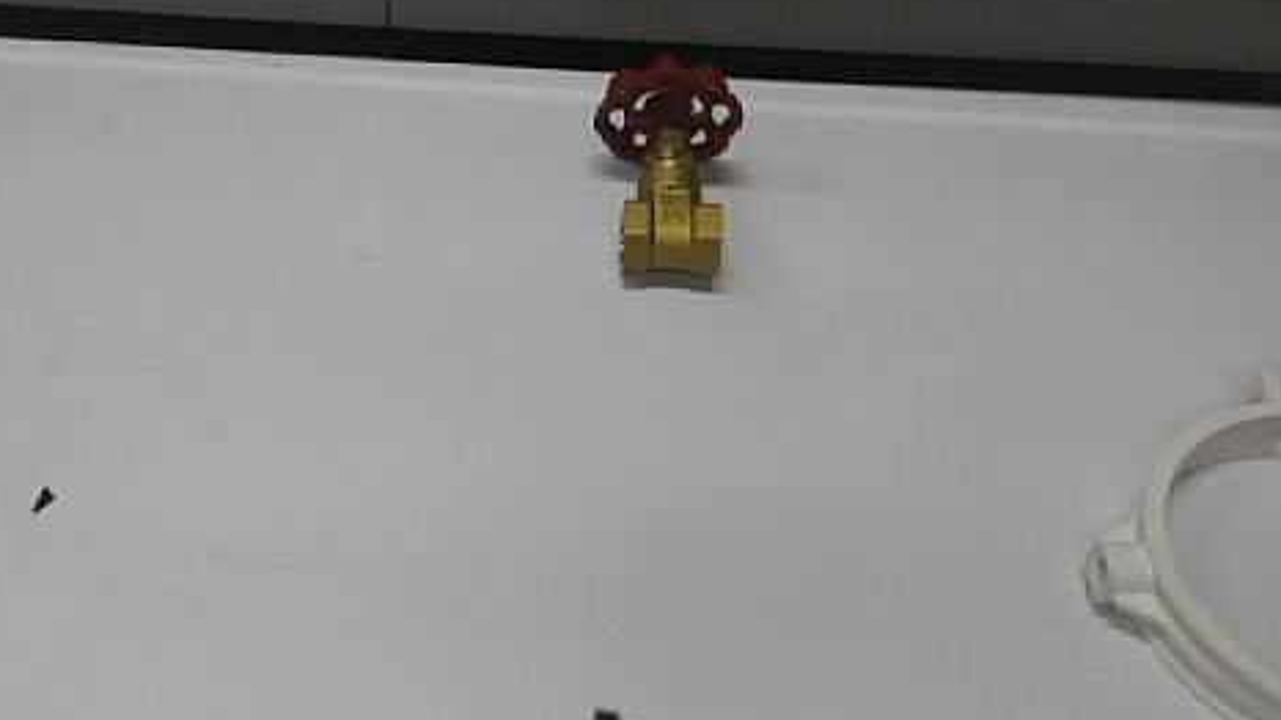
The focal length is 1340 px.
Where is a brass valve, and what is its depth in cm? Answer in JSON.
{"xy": [669, 114], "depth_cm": 48.0}
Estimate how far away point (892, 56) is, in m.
0.549
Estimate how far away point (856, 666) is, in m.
0.378
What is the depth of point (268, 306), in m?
0.450
